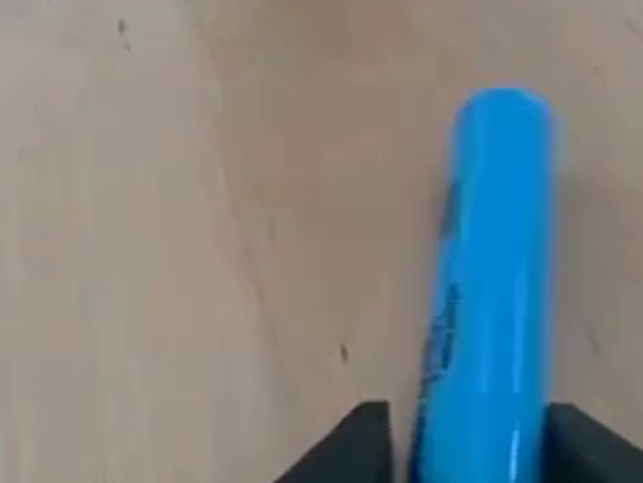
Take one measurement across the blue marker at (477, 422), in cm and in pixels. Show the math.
Physical span ≈ 1.6 cm
Opposite edges: (418, 419), (544, 427)
Apparent span = sqrt((544 - 418)^2 + (427 - 419)^2) = 126 px
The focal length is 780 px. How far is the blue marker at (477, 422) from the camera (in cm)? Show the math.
Depth = focal length * physical span / apparent span = 780 * 1.6 / 126 = 9.9 cm
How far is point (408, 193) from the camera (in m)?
0.131
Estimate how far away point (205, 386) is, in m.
0.109
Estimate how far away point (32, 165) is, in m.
0.131
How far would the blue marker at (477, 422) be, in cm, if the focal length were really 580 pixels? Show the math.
Depth = focal length * physical span / apparent span = 580 * 1.6 / 126 = 7.4 cm
